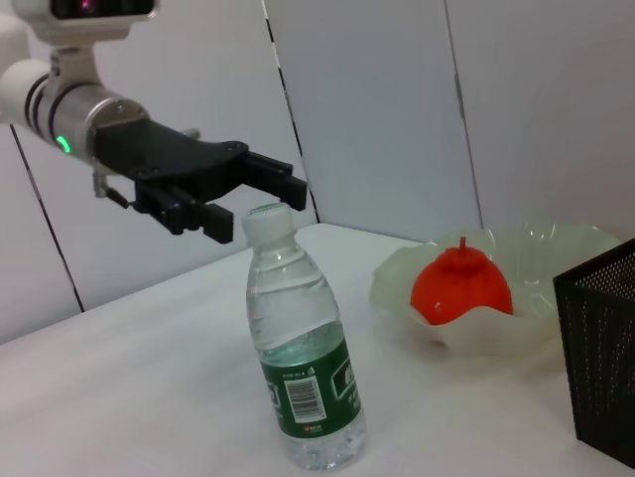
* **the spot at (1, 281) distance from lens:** 0.84 m.
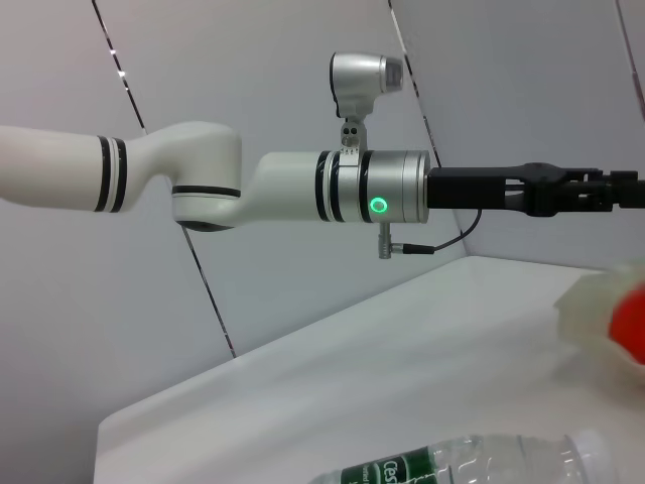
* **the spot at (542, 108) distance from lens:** 0.71 m.
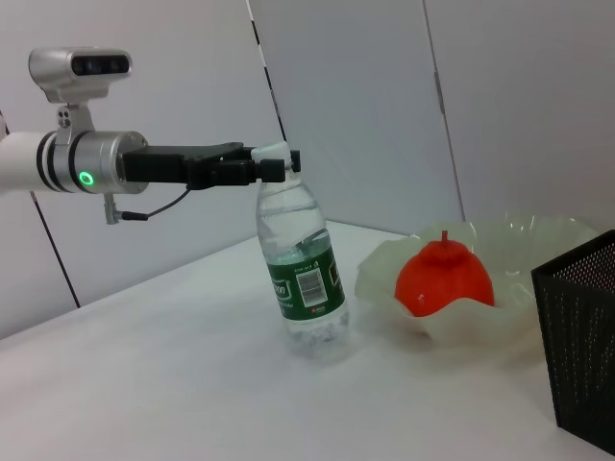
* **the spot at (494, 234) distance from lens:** 0.61 m.
